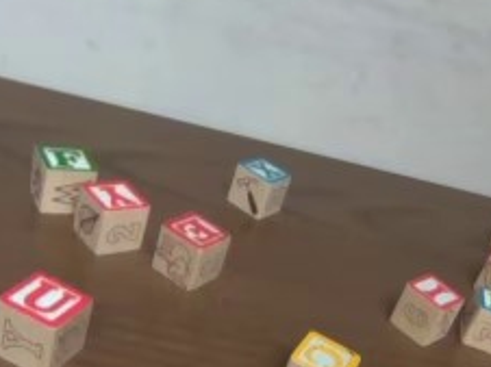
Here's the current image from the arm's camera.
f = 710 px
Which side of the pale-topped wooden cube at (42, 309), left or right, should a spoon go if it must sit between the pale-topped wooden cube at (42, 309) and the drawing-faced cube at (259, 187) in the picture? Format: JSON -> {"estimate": "right"}
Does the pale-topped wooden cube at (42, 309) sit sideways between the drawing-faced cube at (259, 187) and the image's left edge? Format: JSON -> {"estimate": "yes"}
